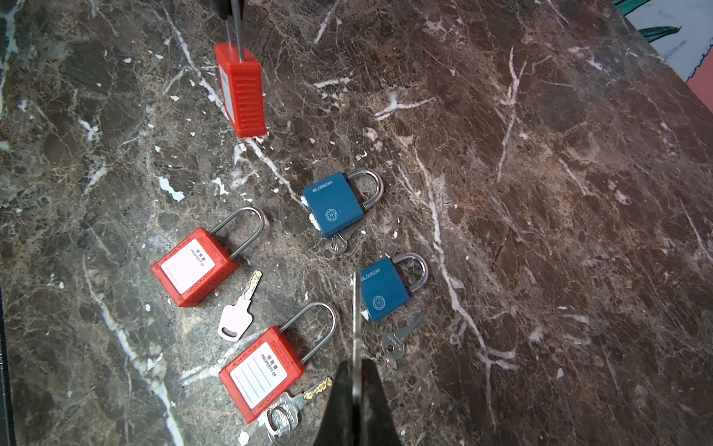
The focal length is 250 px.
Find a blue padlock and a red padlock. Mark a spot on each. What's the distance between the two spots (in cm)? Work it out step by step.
Blue padlock: pixel (384, 291), depth: about 20.0 cm
Red padlock: pixel (191, 270), depth: about 19.1 cm
Difference across the image: about 14.9 cm
Depth difference = 20.0 - 19.1 = 0.9 cm
Straight-line distance = sqrt(difference across the image^2 + depth difference^2) = sqrt(14.9^2 + 0.9^2) = 14.9 cm
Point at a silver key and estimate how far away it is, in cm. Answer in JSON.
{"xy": [236, 319], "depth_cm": 20.0}
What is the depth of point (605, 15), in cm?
31.8
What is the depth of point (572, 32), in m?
0.307
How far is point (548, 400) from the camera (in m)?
0.199
